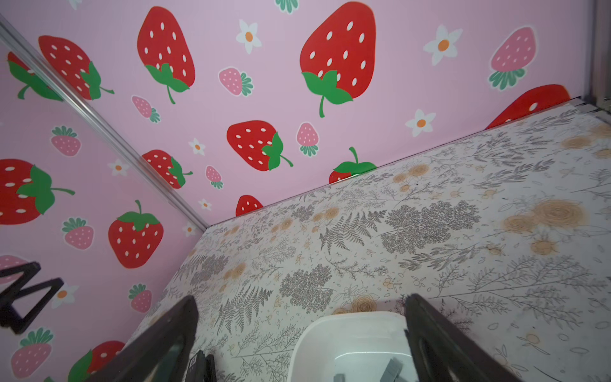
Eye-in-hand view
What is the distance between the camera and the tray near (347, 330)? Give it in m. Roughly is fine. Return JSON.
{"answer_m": 0.27}
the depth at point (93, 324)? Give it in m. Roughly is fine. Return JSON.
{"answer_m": 0.63}
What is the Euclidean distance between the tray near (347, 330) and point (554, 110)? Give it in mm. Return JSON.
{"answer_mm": 520}
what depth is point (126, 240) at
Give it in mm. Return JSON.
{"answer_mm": 746}
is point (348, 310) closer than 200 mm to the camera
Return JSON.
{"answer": false}
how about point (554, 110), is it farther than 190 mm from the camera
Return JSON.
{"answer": true}
